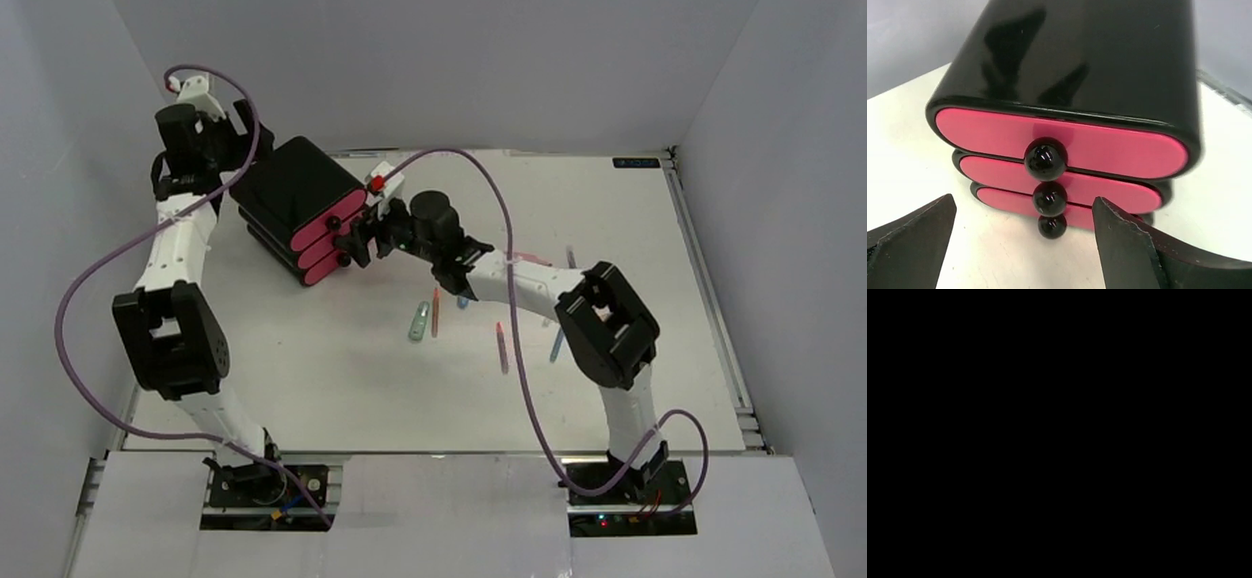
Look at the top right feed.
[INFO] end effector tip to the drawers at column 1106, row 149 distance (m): 0.08
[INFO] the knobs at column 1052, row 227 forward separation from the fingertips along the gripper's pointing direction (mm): 53
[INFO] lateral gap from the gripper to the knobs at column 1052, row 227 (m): right: 0.02
